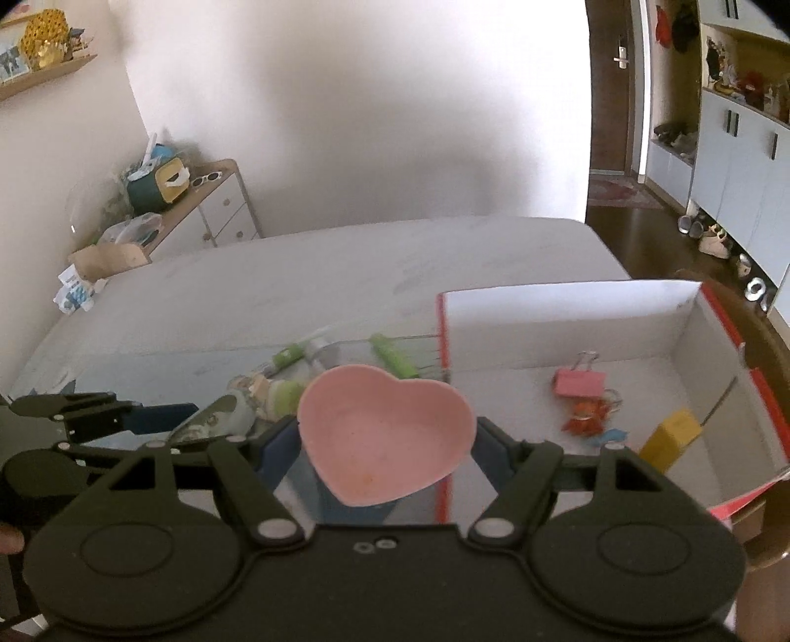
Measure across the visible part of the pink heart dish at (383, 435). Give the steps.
Physical span ≈ 5.4 cm
Edges: (360, 364), (415, 492)
Apparent span = sqrt((415 - 360)^2 + (492 - 364)^2) = 139 px
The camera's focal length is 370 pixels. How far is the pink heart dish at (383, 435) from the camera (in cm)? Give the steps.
Depth = focal length * physical span / apparent span = 370 * 5.4 / 139 = 14.4 cm
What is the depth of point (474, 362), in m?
0.356
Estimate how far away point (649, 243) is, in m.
1.707
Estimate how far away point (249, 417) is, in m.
0.227
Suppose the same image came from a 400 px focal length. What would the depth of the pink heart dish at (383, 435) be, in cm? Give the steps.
Depth = focal length * physical span / apparent span = 400 * 5.4 / 139 = 15.5 cm
